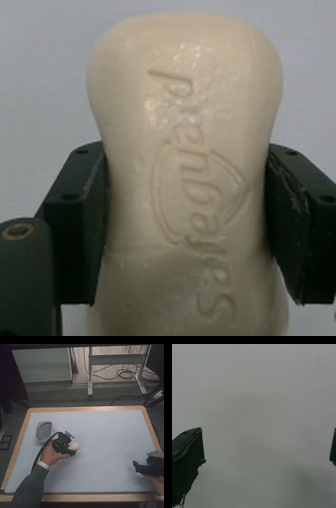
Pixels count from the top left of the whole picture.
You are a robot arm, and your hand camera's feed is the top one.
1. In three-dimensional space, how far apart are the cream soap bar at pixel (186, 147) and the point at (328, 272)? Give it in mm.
40 mm
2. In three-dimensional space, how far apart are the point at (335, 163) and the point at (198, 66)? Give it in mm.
115 mm
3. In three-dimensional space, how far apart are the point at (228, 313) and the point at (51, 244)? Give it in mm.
42 mm
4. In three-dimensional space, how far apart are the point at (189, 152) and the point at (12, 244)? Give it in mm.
40 mm
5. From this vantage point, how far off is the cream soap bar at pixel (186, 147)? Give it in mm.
80 mm
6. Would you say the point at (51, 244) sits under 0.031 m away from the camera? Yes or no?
no
